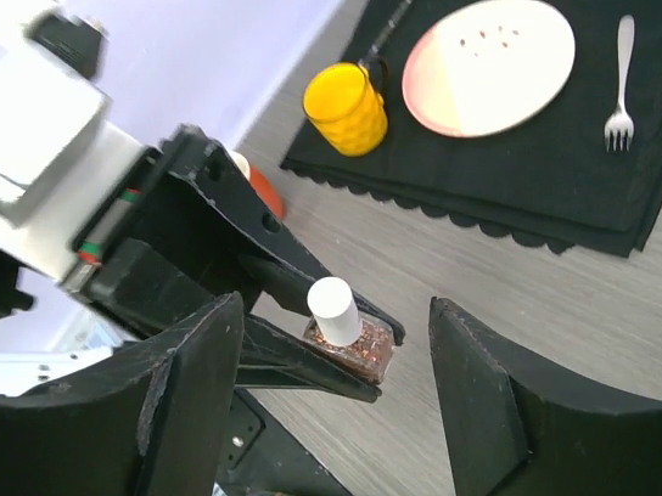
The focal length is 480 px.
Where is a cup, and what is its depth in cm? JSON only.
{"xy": [343, 103], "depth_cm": 58.2}
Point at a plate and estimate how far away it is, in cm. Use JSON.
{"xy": [494, 61], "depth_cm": 59.3}
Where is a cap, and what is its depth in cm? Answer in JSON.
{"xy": [330, 296], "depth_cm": 16.8}
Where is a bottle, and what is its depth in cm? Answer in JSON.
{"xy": [346, 334], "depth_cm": 17.9}
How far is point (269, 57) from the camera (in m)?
0.790
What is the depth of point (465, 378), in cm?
10.5
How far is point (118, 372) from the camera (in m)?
0.085
